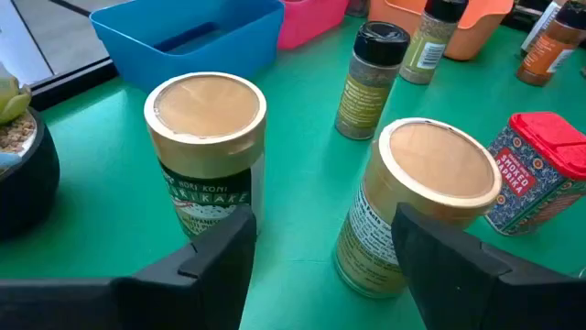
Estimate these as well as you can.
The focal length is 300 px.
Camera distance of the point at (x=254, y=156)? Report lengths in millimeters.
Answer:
About 153 mm.
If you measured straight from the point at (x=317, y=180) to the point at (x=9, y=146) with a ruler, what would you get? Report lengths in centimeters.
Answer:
About 21.8 cm.
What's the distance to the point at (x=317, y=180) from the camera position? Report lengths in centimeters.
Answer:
About 27.6 cm.
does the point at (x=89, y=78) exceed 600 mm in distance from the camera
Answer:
No.
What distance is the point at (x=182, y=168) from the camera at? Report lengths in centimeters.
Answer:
About 14.1 cm.
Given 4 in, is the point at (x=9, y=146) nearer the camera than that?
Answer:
No.
